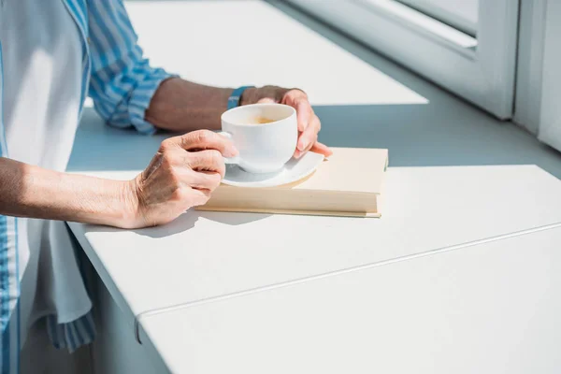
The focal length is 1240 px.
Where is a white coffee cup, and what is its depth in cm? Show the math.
Position in the image: (261, 136)
Opposite edges: (222, 128), (296, 141)
Span in pixels = √((296 - 222)² + (141 - 128)²) = 75 px
True span ≈ 8.4 cm
Depth = focal length × true span / span in pixels = 1240 × 8.4 / 75 = 138.9 cm
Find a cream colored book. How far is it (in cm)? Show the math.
Position in the image: (317, 189)
Opposite edges: (197, 209), (382, 176)
Span in pixels = √((382 - 197)² + (209 - 176)²) = 188 px
True span ≈ 21.1 cm
Depth = focal length × true span / span in pixels = 1240 × 21.1 / 188 = 139.2 cm
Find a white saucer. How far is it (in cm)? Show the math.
Position in the image: (275, 178)
Opposite edges: (222, 182), (321, 163)
Span in pixels = √((321 - 222)² + (182 - 163)²) = 101 px
True span ≈ 11.4 cm
Depth = focal length × true span / span in pixels = 1240 × 11.4 / 101 = 140.0 cm
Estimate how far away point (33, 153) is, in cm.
151.6
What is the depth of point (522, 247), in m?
1.298
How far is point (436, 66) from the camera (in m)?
1.794
